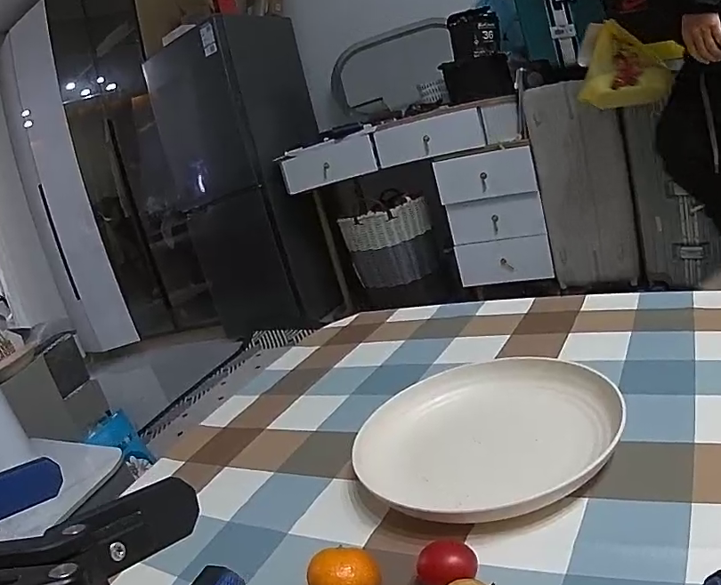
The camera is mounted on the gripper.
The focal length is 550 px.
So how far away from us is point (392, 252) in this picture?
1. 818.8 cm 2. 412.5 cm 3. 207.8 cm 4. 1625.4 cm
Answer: 3.
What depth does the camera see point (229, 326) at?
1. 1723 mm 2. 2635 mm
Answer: 2.
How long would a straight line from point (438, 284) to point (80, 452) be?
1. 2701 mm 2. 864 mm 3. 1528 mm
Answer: 3.
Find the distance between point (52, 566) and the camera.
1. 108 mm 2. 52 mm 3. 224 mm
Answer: 1.
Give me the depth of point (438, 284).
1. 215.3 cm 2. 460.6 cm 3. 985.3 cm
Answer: 1.
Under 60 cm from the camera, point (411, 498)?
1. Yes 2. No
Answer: 1.
